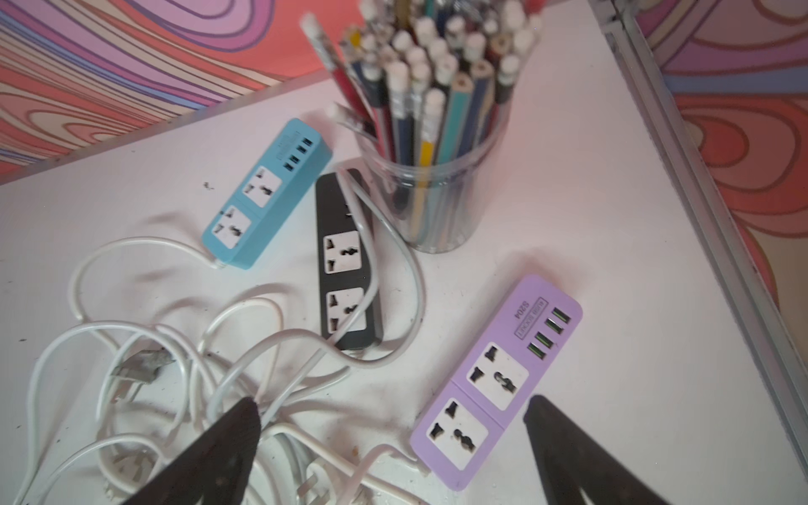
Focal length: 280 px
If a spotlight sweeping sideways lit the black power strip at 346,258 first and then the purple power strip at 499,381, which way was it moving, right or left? right
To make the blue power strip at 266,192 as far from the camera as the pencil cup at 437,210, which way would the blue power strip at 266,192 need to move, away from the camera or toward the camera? toward the camera
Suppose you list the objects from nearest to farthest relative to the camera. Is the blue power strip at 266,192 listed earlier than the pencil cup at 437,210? no
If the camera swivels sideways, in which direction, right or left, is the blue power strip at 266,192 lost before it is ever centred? right
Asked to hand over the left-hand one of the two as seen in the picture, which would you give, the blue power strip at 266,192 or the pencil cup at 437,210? the blue power strip
